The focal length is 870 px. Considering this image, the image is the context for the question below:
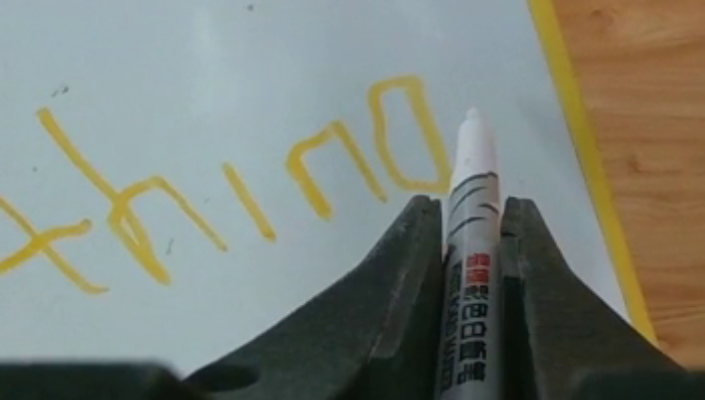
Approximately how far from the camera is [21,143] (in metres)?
0.216

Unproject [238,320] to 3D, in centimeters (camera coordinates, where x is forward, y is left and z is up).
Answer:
(24.5, 2.9, -3.2)

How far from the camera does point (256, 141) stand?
8.48 inches

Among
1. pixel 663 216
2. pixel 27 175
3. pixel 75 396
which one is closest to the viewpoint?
pixel 75 396

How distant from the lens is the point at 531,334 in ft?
0.290

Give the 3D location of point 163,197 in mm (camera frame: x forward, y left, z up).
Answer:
(224, 45, 1)

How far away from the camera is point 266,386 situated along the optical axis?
0.250 feet

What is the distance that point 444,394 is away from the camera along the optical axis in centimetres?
10.1

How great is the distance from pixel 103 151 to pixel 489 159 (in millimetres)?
100

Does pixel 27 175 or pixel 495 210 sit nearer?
pixel 495 210

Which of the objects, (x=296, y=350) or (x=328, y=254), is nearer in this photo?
(x=296, y=350)

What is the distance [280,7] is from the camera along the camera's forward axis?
197 mm

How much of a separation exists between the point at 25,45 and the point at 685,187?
0.880 feet

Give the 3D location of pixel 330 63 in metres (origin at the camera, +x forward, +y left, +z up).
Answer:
(0.204, 0.004, 0.032)

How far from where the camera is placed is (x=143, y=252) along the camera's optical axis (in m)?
0.232

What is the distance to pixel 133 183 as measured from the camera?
22.1 cm

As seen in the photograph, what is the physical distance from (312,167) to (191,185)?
2.9cm

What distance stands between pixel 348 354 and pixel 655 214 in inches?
11.95

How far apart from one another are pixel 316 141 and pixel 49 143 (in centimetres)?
6.1

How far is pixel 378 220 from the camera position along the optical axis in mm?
228

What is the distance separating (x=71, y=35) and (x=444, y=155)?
0.296 ft

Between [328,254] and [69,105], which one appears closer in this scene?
[69,105]

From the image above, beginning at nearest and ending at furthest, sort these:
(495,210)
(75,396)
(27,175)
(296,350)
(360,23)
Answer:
(75,396)
(296,350)
(495,210)
(360,23)
(27,175)
